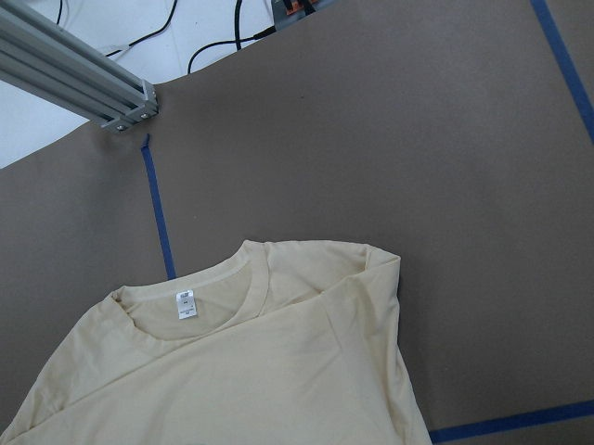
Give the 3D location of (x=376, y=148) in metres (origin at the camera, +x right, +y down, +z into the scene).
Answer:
(0.071, -0.066, 0.389)

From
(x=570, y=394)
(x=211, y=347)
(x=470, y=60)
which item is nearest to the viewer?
(x=570, y=394)

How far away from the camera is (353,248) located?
376 mm

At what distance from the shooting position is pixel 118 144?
0.492 metres

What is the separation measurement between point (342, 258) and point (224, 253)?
4.88 inches

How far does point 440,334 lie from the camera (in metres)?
0.349

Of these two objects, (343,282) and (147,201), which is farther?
(147,201)

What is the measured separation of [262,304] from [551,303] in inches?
9.42

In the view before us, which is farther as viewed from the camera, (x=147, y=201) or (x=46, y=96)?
(x=147, y=201)

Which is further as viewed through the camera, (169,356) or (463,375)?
(169,356)

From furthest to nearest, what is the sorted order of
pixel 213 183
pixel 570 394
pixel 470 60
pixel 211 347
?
pixel 213 183 > pixel 211 347 > pixel 470 60 > pixel 570 394

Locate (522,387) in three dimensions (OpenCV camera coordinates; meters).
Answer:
(0.170, 0.126, 0.325)

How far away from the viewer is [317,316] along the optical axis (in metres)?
0.376

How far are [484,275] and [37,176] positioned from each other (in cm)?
51.7

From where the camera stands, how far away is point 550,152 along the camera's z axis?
34.0 centimetres

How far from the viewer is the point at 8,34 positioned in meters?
0.319

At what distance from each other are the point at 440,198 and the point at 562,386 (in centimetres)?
16.7

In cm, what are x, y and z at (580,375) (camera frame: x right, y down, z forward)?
(20.8, 11.3, 31.4)

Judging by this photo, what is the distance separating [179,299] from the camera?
0.435 m

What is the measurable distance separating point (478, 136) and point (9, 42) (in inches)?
14.87

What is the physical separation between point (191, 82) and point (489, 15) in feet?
0.982

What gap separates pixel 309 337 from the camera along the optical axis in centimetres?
37.9

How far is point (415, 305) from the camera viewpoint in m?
0.359
